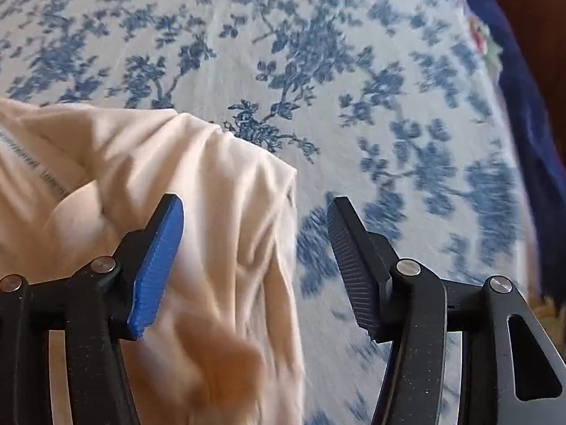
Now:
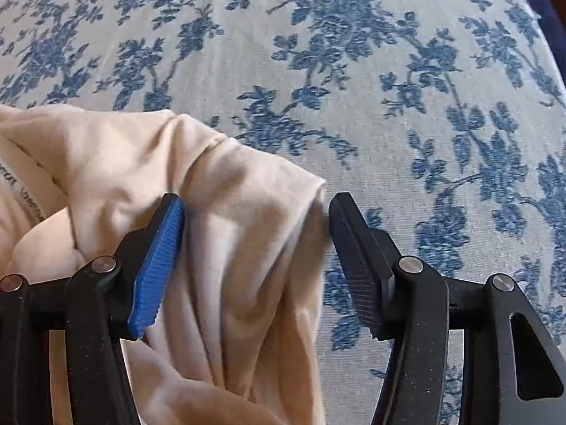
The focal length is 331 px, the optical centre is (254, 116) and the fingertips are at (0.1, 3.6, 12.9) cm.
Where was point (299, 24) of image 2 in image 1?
[278, 53]
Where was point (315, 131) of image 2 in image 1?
[287, 135]
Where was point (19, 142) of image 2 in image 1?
[43, 133]
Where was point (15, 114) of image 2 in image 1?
[33, 109]
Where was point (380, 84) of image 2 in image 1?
[339, 103]
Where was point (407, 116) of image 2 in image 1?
[358, 126]
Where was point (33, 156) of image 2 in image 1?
[57, 144]
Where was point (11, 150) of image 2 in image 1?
[34, 139]
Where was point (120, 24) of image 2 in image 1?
[126, 41]
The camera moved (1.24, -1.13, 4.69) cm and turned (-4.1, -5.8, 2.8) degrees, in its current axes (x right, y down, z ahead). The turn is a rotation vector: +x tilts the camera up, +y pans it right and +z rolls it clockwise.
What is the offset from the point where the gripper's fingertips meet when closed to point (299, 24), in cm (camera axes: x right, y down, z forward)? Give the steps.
Same point in image 1: (278, 53)
Lens distortion: too large to triangulate
Depth: about 19.4 cm
Right of the camera: about 2.7 cm
Down from the camera: about -5.6 cm
From the fingertips = (right, down, depth) - fingertips = (2.7, -5.6, 19.4) - (0.1, 3.6, 12.9) = (2.6, -9.2, 6.5) cm
Would the fingertips close on that exact spot? no
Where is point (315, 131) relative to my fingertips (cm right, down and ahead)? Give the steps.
Same point in image 1: (287, 135)
Lens distortion: small
With the camera's turn undone = (287, 135) rotated by (4.1, 5.8, -2.8) degrees = (322, 109)
Shift in y = 109 - 131 = -22 px
Pixels from centre = 109 - 116 = -7 px
Depth = (focal length * move down - pixels from centre * move ahead) / shift = (331 * (-1.13) - (-7) * 4.69) / (-22) = (-374.03 - (-32.83)) / (-22) = -341.2 / (-22) = 15.5 cm
Right of the camera = (x - centre x) * depth / focal length = (315 - 254) * 15.5 / 331 = 2.9 cm
Down from the camera = (y - centre y) * depth / focal length = (131 - 116) * 15.5 / 331 = 0.7 cm
From the fingertips = (right, down, depth) - fingertips = (2.9, 0.7, 15.5) - (0.1, 3.6, 12.9) = (2.8, -2.9, 2.6) cm
Would the fingertips close on that exact spot? no
